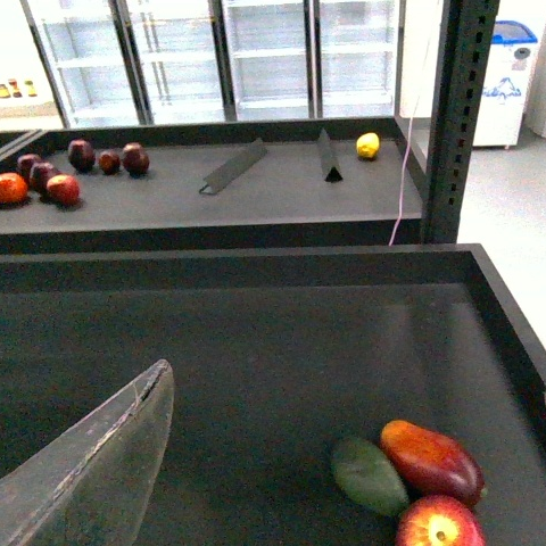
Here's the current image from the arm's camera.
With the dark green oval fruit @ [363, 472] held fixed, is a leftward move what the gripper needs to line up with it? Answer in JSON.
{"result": false}
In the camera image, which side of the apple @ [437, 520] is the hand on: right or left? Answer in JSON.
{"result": "left"}
